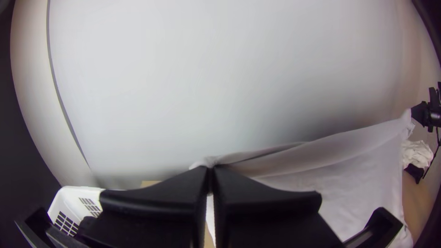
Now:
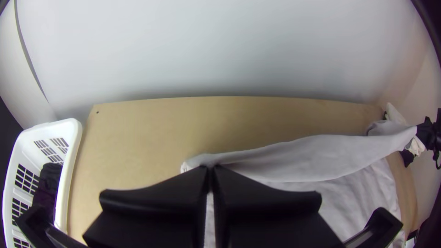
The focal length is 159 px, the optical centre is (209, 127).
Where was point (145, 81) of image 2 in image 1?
[183, 162]
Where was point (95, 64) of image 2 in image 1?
[139, 145]
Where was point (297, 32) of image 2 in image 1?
[302, 108]
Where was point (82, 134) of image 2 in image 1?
hidden
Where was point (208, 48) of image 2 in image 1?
[233, 136]
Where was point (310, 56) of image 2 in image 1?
[316, 123]
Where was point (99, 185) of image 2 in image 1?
hidden
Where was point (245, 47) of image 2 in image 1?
[262, 131]
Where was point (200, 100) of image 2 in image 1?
hidden
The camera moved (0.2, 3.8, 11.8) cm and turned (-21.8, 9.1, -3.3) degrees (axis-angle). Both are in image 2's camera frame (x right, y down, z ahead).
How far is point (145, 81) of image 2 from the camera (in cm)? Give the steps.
Same point in image 1: (183, 162)
Lens distortion: too large to triangulate
Estimated depth ≈ 41.0 cm
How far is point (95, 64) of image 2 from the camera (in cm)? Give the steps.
Same point in image 1: (139, 145)
Lens distortion: too large to triangulate
Estimated depth ≈ 33.9 cm
